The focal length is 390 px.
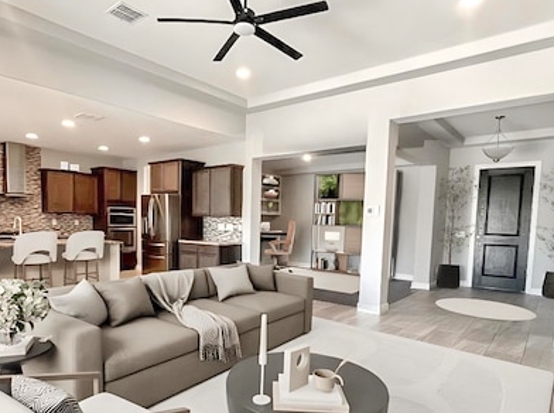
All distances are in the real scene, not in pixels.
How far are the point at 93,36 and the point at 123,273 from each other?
5.36m

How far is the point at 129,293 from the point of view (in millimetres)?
2928

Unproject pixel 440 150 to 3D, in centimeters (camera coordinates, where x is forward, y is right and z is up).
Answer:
(782, 310, 102)

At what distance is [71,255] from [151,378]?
3.76m

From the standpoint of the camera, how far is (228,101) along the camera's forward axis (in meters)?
6.38

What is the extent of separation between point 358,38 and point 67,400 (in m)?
4.31

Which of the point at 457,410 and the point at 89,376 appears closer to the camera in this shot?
the point at 89,376

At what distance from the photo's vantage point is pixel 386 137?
540 centimetres

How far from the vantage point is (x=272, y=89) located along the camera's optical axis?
20.2ft

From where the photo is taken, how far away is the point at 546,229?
7.04 meters

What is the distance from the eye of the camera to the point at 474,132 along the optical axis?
7.38 m

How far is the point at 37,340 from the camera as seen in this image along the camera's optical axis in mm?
2201

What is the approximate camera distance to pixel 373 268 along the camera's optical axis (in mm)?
5403

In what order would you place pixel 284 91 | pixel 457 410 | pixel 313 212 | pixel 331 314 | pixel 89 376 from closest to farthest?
pixel 89 376 < pixel 457 410 < pixel 331 314 < pixel 284 91 < pixel 313 212

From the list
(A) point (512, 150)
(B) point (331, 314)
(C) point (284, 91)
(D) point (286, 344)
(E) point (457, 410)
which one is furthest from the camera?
(A) point (512, 150)

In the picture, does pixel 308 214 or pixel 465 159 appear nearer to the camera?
pixel 465 159

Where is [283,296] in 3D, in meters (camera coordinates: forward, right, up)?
(4.08, 0.06, -0.98)

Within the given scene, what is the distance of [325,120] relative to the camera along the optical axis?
6077 mm

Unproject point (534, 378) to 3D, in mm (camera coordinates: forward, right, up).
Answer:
(3173, 2115, -1429)

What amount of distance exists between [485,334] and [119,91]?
17.2 ft

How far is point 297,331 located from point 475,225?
5192 millimetres

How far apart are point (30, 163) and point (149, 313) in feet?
20.4
